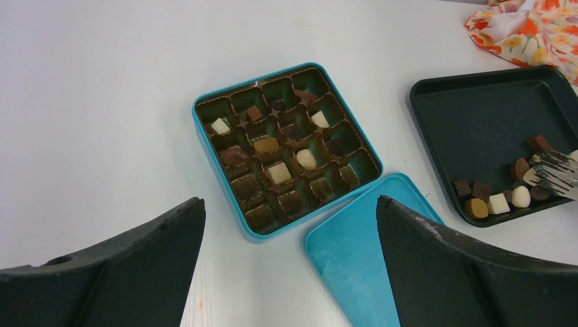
<question>If the gripper slid straight sideways into the teal lid, which side of the teal lid, as the camera sees it, would take the hit, left or right?</question>
<answer>Left</answer>
<question>Which side of the gripper, from the camera's view, would a correct description put the teal lid on, right or left?</question>
<answer>Right</answer>
